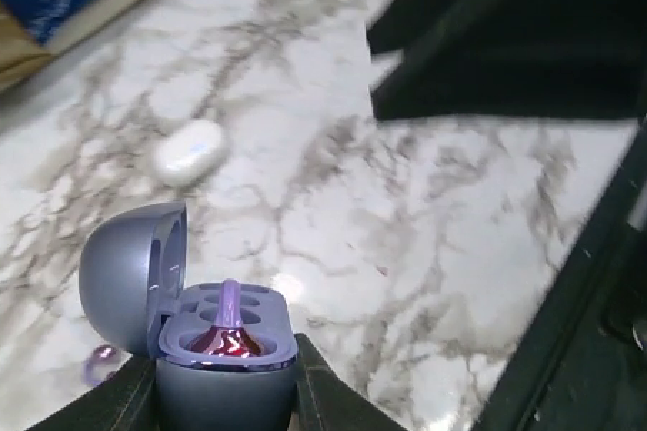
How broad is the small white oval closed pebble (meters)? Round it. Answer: Approx. 0.04 metres
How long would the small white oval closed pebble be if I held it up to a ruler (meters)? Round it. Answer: Approx. 0.07 metres
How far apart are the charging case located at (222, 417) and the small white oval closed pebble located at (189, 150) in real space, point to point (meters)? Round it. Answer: Approx. 0.35 metres
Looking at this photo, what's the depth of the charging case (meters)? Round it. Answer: Approx. 0.09 metres
